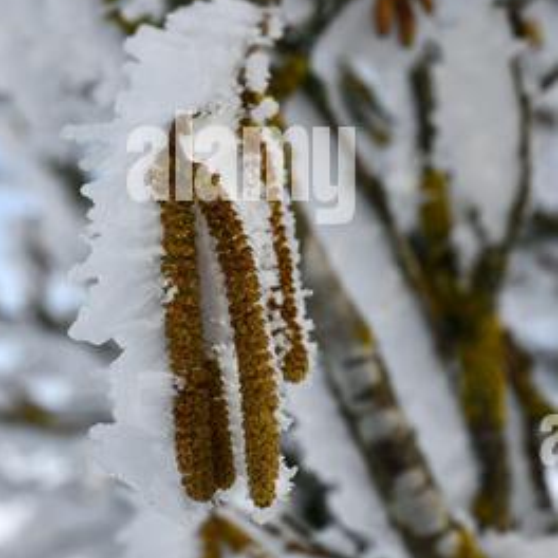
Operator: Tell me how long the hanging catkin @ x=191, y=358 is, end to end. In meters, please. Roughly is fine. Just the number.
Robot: 0.05
